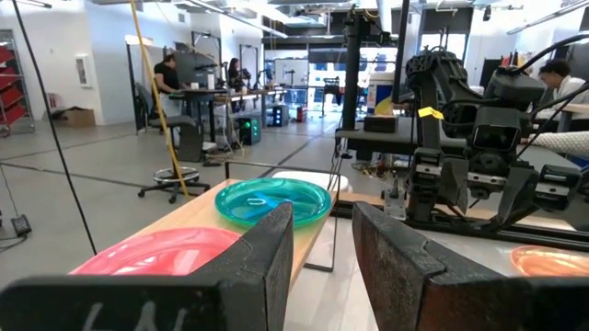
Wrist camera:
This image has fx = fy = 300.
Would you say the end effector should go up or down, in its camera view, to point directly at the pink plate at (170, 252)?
down
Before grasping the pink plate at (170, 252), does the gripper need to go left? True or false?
true
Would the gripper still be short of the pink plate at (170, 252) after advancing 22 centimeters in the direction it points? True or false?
false
